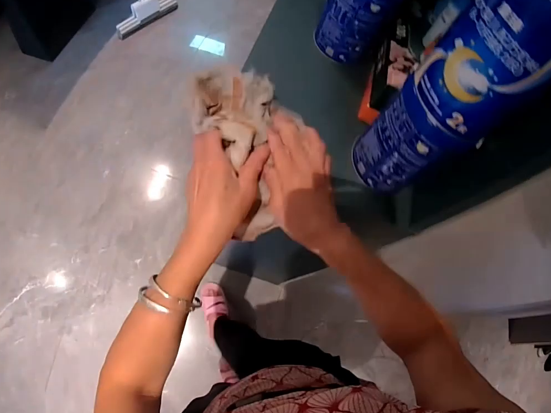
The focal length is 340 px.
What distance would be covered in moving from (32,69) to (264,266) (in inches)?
57.89

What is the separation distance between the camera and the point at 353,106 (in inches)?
18.65

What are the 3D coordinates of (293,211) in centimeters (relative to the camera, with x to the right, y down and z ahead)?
(2.0, 0.5, 36.1)

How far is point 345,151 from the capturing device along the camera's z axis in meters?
0.47

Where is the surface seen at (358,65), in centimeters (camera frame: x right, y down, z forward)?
(12.9, -21.2, 47.8)

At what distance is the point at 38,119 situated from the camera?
49.09 inches

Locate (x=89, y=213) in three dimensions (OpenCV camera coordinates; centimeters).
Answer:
(-75.5, 4.0, 124.5)

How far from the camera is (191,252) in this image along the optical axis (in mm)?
324

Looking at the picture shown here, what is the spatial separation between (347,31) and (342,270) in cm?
32.0

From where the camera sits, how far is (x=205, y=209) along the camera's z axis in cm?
32.8

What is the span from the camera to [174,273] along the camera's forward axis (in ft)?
1.06

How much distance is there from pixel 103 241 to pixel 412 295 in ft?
3.87

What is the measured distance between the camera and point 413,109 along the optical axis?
0.988 feet

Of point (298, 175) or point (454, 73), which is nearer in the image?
point (454, 73)

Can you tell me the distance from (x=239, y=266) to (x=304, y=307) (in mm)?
293

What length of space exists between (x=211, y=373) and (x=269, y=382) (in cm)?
81.8

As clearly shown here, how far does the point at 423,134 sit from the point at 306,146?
0.14m

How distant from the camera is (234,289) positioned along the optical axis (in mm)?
1264

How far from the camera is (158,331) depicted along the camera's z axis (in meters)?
0.30
